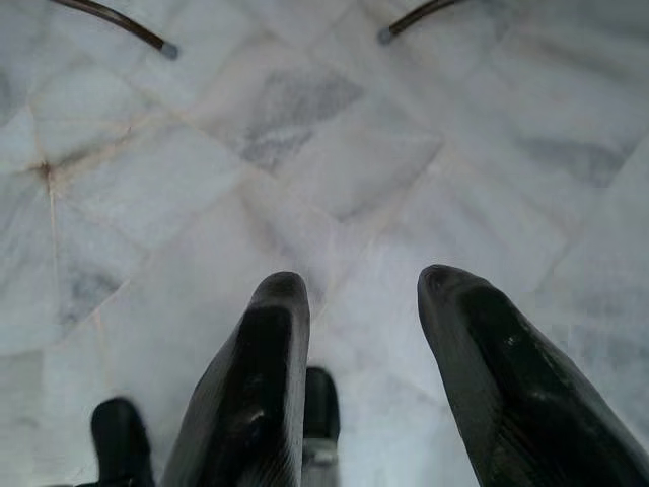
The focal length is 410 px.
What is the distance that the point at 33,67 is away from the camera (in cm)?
82.5

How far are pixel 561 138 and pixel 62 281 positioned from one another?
3.169ft

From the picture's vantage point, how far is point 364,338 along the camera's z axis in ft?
2.17

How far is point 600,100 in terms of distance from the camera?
2.795 ft

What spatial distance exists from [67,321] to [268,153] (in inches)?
17.19

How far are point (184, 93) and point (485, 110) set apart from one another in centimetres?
59.7

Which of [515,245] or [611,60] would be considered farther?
[611,60]

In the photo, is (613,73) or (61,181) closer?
(61,181)

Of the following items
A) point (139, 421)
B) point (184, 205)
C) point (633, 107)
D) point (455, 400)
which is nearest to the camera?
point (455, 400)

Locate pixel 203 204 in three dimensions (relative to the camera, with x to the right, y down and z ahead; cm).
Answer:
(-21.1, -5.5, 72.3)

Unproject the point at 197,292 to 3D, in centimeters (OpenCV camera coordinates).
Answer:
(-20.9, 9.4, 68.2)

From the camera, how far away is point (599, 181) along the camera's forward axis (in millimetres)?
797

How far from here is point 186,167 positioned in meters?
0.74

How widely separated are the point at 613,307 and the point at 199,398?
80.5 centimetres

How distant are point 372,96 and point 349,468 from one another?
0.65m

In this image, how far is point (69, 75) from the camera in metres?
0.82

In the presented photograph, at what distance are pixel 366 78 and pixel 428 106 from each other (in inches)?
5.27

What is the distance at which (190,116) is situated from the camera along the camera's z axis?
777 mm

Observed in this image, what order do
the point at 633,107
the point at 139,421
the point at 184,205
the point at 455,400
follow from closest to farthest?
the point at 455,400 < the point at 139,421 < the point at 184,205 < the point at 633,107

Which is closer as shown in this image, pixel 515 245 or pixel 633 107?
pixel 515 245

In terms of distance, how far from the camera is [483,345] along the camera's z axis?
6.5 centimetres

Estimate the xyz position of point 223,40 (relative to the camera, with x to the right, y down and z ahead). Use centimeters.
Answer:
(-20.4, -40.0, 83.9)

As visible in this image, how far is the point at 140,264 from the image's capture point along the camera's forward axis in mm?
693
